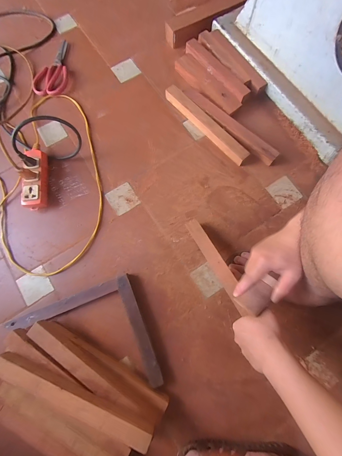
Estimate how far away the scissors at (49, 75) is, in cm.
71.6
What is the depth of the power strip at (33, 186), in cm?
61.1
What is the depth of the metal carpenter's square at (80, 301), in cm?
50.5
